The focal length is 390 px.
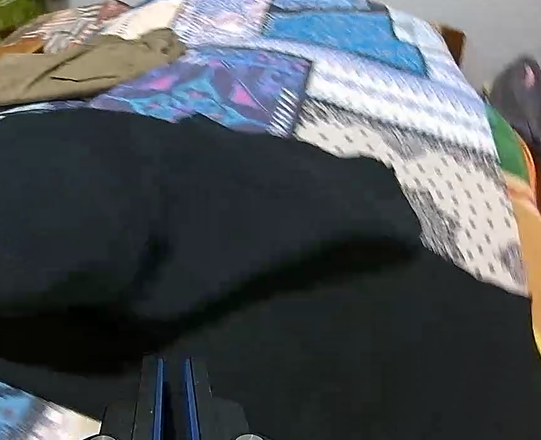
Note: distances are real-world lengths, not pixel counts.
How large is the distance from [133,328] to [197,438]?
7.0 centimetres

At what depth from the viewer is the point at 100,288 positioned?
0.445 feet

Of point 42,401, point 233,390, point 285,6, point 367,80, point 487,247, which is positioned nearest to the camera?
point 42,401

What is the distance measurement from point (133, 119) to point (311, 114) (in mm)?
197

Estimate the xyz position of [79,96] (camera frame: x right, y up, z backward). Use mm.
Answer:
(-241, 173, -460)

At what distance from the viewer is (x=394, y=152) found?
1.196ft

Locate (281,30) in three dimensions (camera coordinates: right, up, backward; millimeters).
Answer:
(36, 323, -619)

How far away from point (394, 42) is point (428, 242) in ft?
1.19

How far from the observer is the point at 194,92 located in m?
0.39

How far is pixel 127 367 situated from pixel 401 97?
0.41 m

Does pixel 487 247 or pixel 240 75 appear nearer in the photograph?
pixel 487 247

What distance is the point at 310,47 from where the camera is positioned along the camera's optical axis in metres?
0.46

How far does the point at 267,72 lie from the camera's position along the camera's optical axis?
41.5cm

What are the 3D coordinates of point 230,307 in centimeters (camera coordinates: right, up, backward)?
(-1.5, -3.5, -15.3)

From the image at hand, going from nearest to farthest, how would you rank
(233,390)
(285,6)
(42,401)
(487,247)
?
(42,401) → (233,390) → (487,247) → (285,6)

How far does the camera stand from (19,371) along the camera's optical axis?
0.347 feet

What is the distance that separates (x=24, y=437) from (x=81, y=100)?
474 millimetres

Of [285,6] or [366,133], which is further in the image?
[285,6]

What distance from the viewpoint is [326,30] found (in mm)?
529

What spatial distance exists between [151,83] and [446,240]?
32.8 centimetres

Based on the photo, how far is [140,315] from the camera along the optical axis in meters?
0.14

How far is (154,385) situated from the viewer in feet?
0.30

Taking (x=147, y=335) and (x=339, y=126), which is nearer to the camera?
(x=147, y=335)
